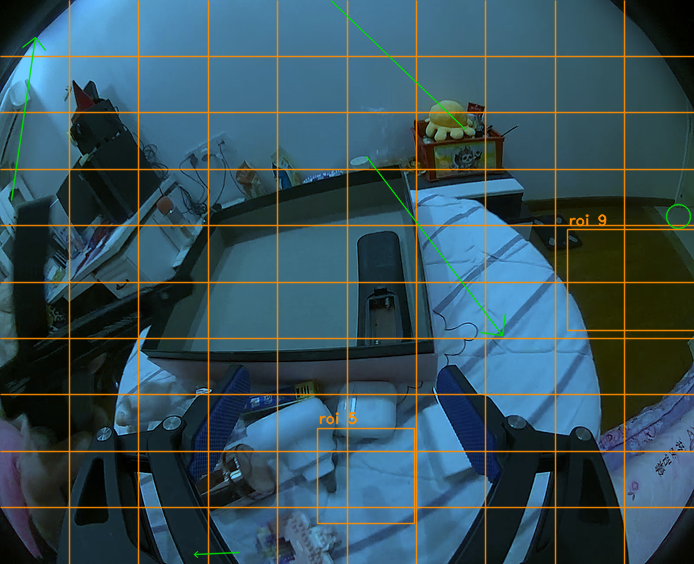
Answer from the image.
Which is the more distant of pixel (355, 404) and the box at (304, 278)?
box at (304, 278)
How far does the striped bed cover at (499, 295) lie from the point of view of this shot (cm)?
20.8
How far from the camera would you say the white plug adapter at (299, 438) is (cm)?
15.1
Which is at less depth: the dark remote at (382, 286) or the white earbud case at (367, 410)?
white earbud case
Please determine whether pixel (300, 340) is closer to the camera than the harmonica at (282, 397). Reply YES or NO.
NO
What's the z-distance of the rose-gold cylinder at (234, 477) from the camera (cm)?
14.0
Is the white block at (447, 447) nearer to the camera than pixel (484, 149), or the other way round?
white block at (447, 447)
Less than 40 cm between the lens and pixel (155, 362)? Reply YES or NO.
YES
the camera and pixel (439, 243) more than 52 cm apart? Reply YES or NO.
NO
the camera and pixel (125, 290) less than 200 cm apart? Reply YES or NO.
YES
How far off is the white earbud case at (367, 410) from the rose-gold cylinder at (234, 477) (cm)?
10.5
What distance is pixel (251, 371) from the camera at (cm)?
19.9
